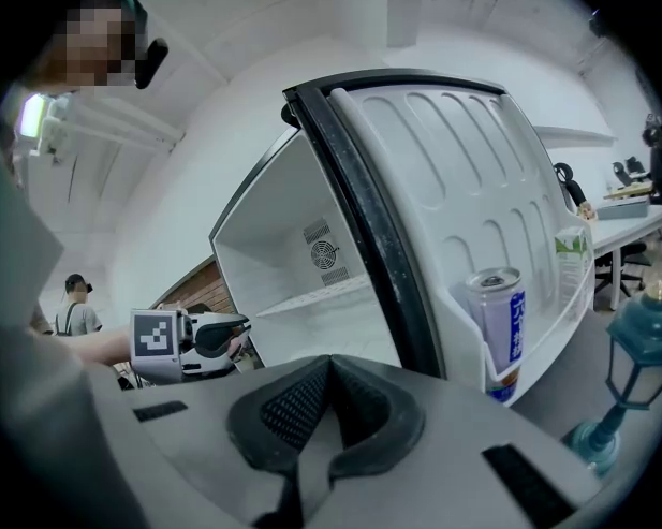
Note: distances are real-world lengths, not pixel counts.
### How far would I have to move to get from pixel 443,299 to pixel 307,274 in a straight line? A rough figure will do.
43 cm.

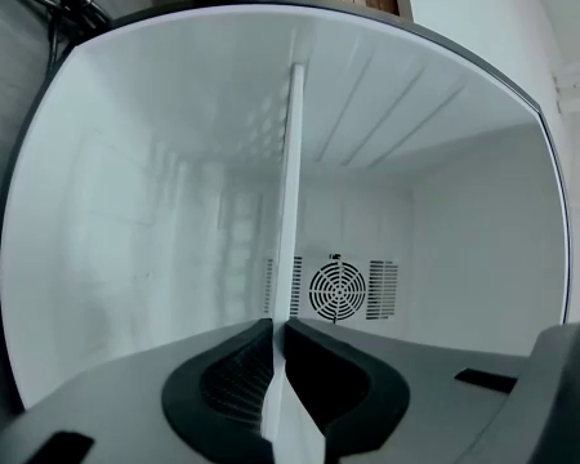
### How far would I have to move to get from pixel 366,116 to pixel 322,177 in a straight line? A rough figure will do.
12 cm.

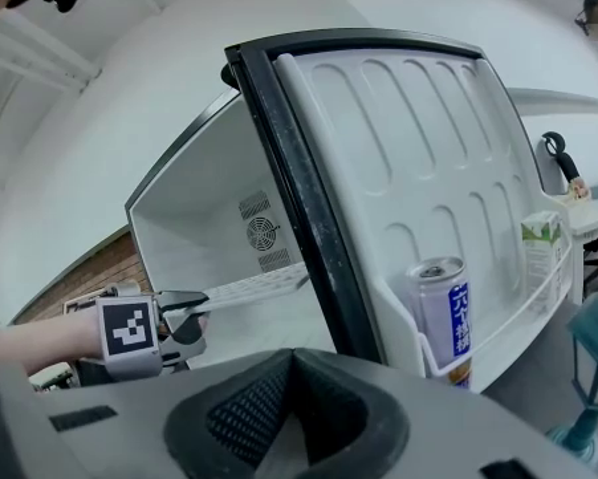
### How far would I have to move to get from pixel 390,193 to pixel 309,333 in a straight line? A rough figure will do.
35 cm.

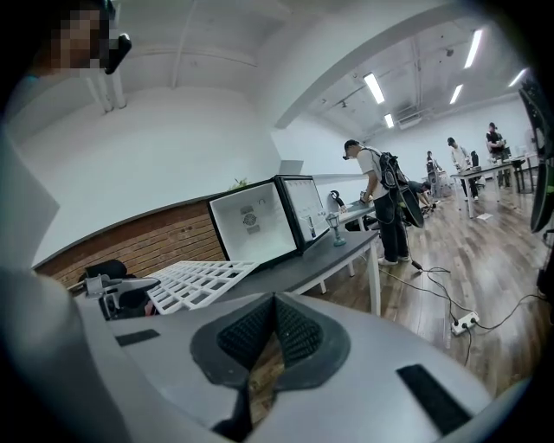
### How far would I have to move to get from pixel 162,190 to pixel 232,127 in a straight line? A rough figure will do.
107 cm.

